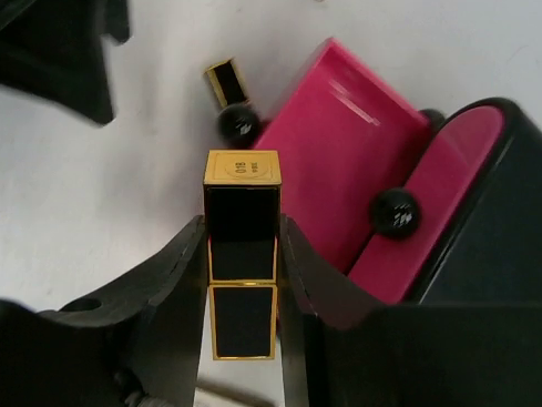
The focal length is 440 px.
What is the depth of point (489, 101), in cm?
25.3
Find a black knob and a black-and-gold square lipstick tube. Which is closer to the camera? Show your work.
Black knob: pixel (394, 210), depth ~ 23.3 cm
Black-and-gold square lipstick tube: pixel (242, 181), depth ~ 13.0 cm
Comparison: 13.0 < 23.3
Answer: black-and-gold square lipstick tube
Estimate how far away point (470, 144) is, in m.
0.241
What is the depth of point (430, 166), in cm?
25.5
